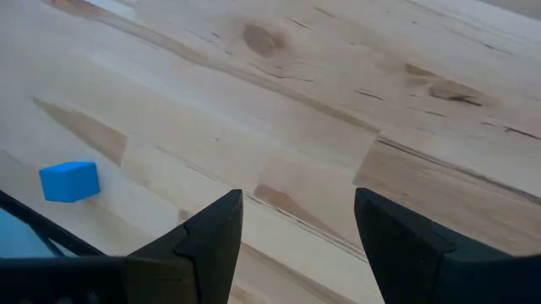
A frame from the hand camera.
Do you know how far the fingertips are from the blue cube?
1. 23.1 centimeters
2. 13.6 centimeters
1
